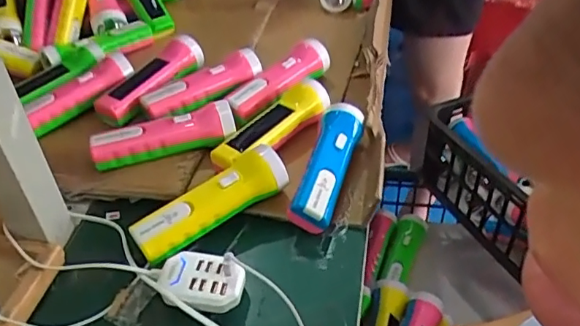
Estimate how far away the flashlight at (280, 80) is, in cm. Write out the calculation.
Edge pixels: (231, 108), (327, 49)
Actual size: about 14.7 cm
Size in pixels = sqrt((327 - 231)^2 + (108 - 49)^2) = 113 px
Focal length: about 530 px
Depth = focal length * actual size / size in pixels = 530 * 14.7 / 113 = 68.9 cm
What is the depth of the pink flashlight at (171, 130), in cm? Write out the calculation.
Edge pixels: (91, 159), (234, 119)
Actual size: about 17.3 cm
Size in pixels = sqrt((234 - 91)^2 + (159 - 119)^2) = 148 px
Depth = focal length * actual size / size in pixels = 530 * 17.3 / 148 = 62.0 cm
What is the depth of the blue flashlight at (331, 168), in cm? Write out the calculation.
Edge pixels: (351, 104), (305, 230)
Actual size: about 14.8 cm
Size in pixels = sqrt((351 - 305)^2 + (230 - 104)^2) = 134 px
Depth = focal length * actual size / size in pixels = 530 * 14.8 / 134 = 58.5 cm
